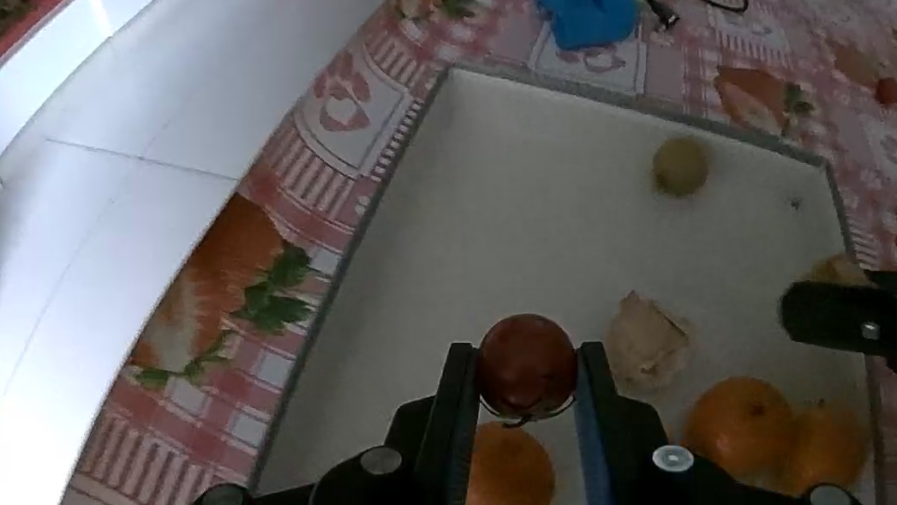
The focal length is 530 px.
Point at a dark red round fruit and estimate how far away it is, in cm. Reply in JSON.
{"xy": [529, 368], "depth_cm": 10.8}
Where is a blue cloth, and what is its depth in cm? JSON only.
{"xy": [586, 0], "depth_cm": 35.9}
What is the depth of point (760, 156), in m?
0.254
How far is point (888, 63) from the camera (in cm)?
41.9
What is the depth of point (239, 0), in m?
1.335
